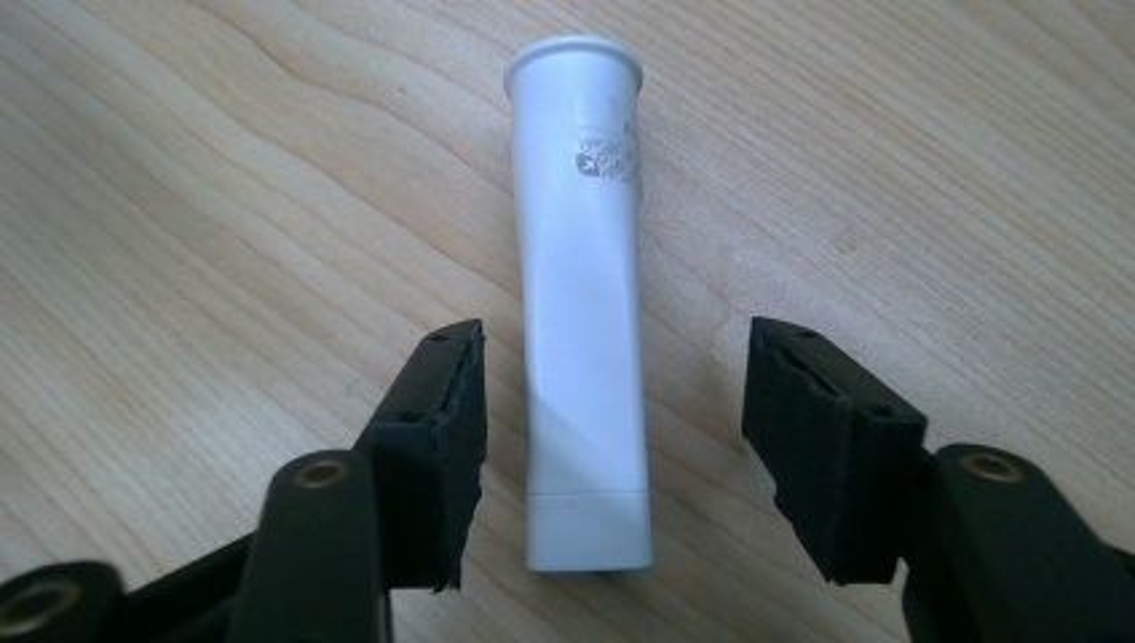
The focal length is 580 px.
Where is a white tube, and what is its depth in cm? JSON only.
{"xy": [582, 306], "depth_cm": 9.5}
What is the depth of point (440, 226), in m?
0.121
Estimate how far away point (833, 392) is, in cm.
7.1
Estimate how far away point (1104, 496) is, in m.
0.110
